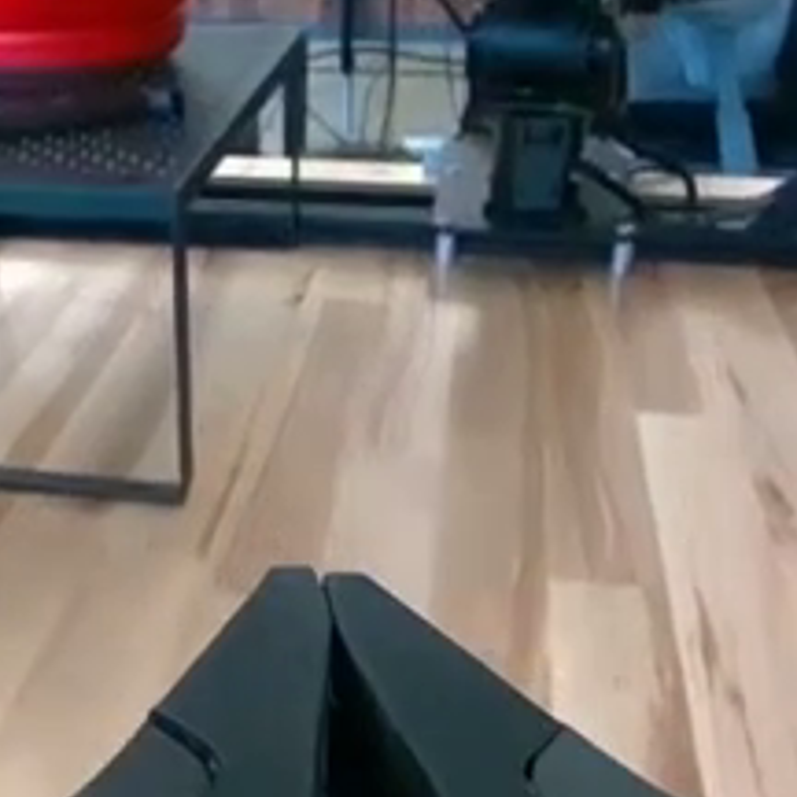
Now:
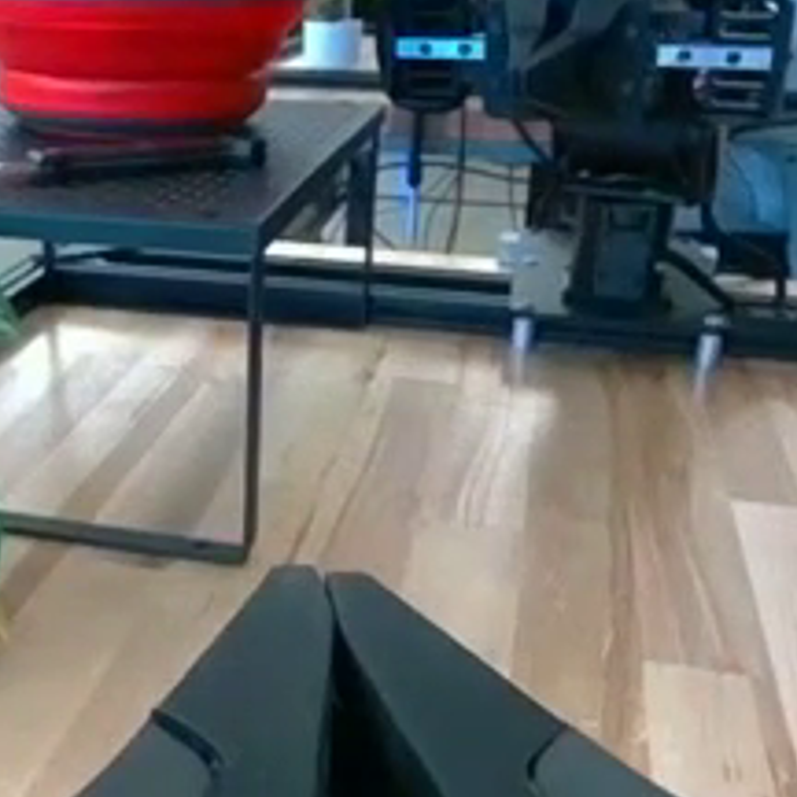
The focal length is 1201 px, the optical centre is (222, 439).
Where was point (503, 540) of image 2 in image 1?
[424, 465]
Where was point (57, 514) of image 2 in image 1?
[4, 462]
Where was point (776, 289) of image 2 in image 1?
[687, 189]
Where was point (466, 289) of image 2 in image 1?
[391, 204]
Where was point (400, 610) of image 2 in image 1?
on the gripper
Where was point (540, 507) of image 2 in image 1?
[459, 429]
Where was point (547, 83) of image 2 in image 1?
moved
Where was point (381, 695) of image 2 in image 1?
on the gripper
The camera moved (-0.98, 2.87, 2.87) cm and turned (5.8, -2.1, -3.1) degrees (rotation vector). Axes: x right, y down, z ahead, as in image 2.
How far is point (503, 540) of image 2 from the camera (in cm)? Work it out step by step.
In image 1: (424, 465)
Lens distortion: small
Without the rotation = (424, 465) rotated by (-5.8, 2.1, 3.1) degrees = (466, 600)
Disparity in y = 600 − 540 = 60 px
Pixels from centre = 600 − 439 = 161 px
Depth = (focal length × move down − pixels from centre × move ahead) ÷ disparity = (1201 × 2.87 − 161 × 2.87) ÷ 60 = (3446.87 − 462.07) ÷ 60 = 2984.8 ÷ 60 = 49.7 cm
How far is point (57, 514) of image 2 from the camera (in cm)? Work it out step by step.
In image 1: (4, 462)
Lens distortion: small
Without the rotation = (4, 462) rotated by (-5.8, 2.1, 3.1) degrees = (44, 573)
Disparity in y = 573 − 514 = 59 px
Pixels from centre = 573 − 439 = 134 px
Depth = (focal length × move down − pixels from centre × move ahead) ÷ disparity = (1201 × 2.87 − 134 × 2.87) ÷ 59 = (3446.87 − 384.58) ÷ 59 = 3062.29 ÷ 59 = 51.9 cm
